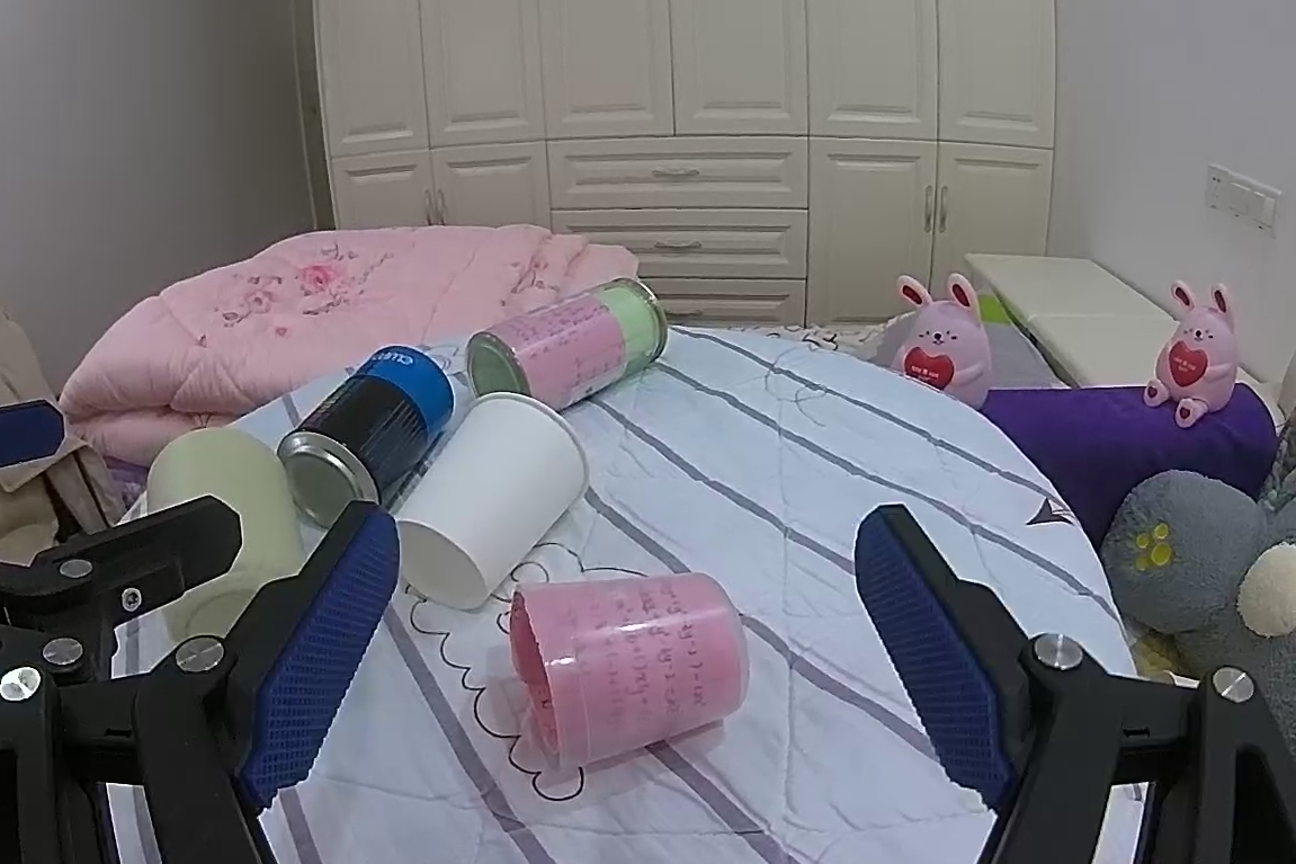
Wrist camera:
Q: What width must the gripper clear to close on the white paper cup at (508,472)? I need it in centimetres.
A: That'd be about 6.0 cm.
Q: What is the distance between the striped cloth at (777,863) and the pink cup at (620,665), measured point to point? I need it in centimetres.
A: I get 8.4 cm.
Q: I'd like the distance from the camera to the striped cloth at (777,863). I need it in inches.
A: 6.4 in from the camera.
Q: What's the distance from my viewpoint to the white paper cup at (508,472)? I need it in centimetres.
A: 30.0 cm, roughly.
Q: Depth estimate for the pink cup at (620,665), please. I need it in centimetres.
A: Roughly 19.6 cm.
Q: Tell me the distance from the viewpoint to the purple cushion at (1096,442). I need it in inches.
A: Roughly 24.6 in from the viewpoint.
